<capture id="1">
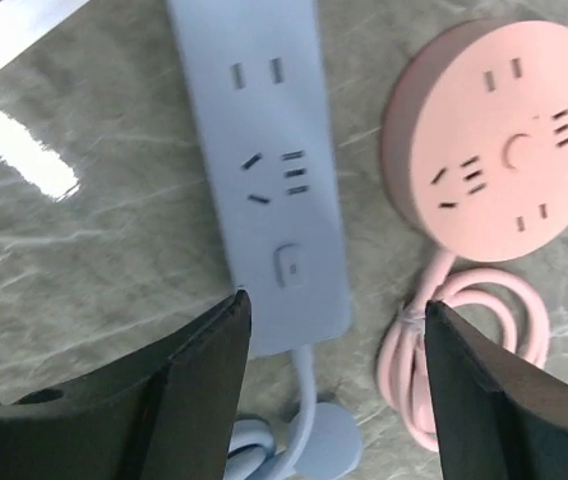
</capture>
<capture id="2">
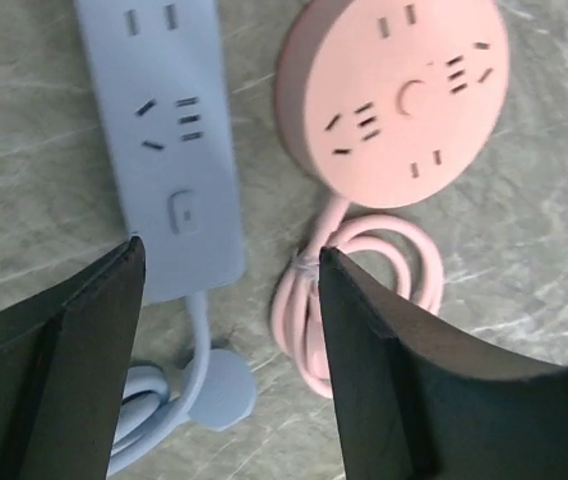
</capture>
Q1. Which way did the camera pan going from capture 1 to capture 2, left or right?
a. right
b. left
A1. a

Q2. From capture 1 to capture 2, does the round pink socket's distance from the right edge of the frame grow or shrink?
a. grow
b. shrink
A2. a

